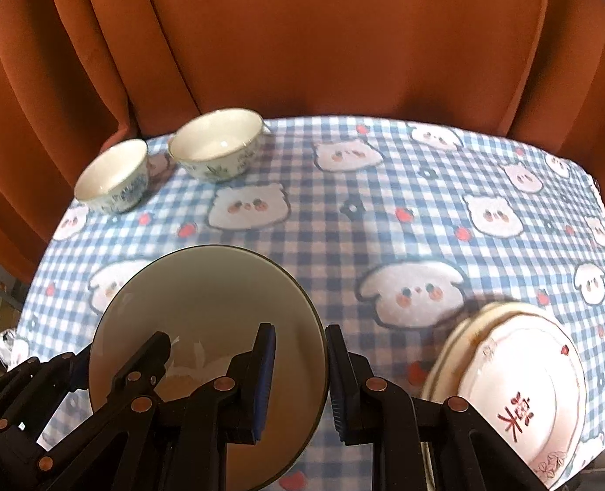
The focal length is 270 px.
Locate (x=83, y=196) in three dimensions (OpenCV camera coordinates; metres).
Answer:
(-0.306, -0.076, 0.282)

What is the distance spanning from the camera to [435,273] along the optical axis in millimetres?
260

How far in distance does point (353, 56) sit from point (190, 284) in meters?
0.40

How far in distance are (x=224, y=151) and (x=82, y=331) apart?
0.996ft

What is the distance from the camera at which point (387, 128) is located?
415mm

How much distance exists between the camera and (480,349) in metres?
0.16

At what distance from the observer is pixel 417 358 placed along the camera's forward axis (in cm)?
21.2

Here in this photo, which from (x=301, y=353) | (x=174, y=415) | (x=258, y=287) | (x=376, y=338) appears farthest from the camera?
(x=376, y=338)

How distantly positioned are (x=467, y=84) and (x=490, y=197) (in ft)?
0.68

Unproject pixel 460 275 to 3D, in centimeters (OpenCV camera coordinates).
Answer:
(17.3, 3.0, 25.7)

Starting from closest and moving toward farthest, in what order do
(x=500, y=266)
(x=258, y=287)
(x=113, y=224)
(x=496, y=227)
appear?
(x=258, y=287) → (x=500, y=266) → (x=496, y=227) → (x=113, y=224)

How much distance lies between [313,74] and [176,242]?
1.073ft

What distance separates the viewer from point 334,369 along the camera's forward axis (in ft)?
0.29

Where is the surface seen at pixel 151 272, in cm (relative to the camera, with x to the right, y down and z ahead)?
(-8.1, 1.3, 13.0)

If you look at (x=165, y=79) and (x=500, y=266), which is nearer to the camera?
(x=500, y=266)

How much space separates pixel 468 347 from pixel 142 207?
1.375 feet

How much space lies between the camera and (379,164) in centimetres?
36.3

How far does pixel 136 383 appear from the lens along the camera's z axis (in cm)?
9.0

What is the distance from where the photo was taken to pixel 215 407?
0.205 ft

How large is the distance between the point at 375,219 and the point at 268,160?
0.18m

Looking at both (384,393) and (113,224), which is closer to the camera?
(384,393)

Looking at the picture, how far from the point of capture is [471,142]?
401 millimetres

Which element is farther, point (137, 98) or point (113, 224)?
point (137, 98)
